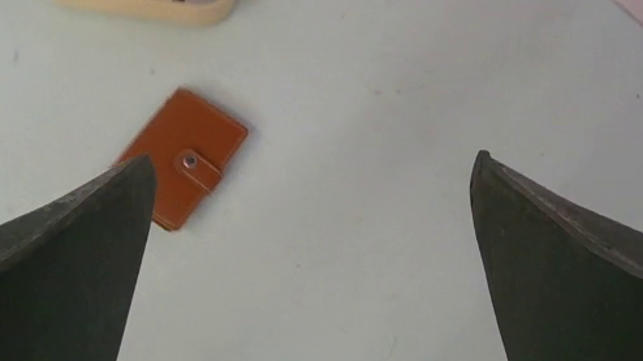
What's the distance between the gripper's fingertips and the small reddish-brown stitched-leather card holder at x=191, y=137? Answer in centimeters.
33.7
